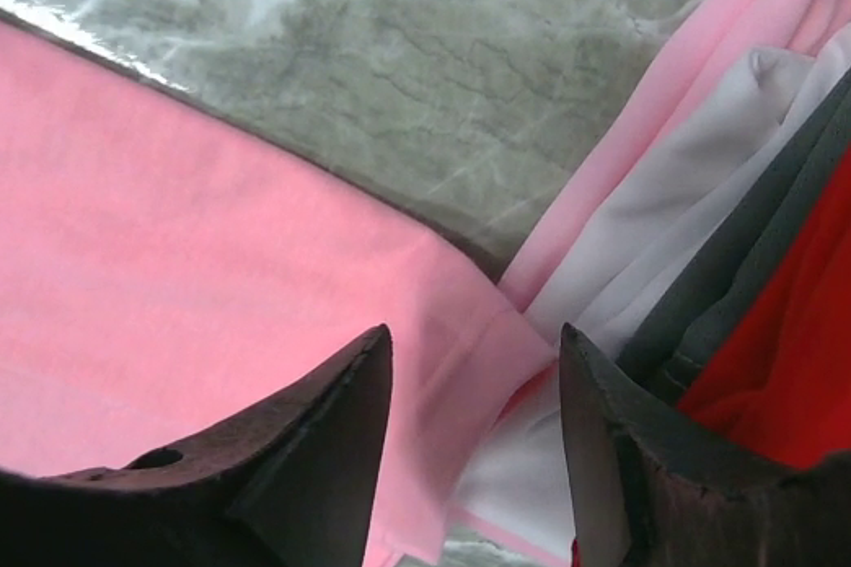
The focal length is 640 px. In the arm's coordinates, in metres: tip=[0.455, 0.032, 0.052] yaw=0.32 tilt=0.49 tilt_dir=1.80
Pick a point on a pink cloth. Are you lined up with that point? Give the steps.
Pink cloth: at (162, 266)
Spot straight below the gripper: (472, 304)
Gap right in the picture ~ -0.087 m
Gap up in the picture ~ 0.006 m
Picture right, in the arm's axes = (cos(yaw), sin(yaw)) = (cos(0.32), sin(0.32)) = (0.949, 0.315)
Picture up, in the arm's axes = (-sin(yaw), cos(yaw)) = (-0.315, 0.949)
Move = gap right * picture right + gap up * picture up = -0.087 * (0.949, 0.315) + 0.006 * (-0.315, 0.949) = (-0.084, -0.022) m
New position = tip + move = (0.455, 0.032) + (-0.084, -0.022) = (0.371, 0.010) m
Length of the move = sqrt((-0.084)**2 + (-0.022)**2) = 0.087 m
Lined up (within 0.02 m)? 0.087 >= 0.02, so no
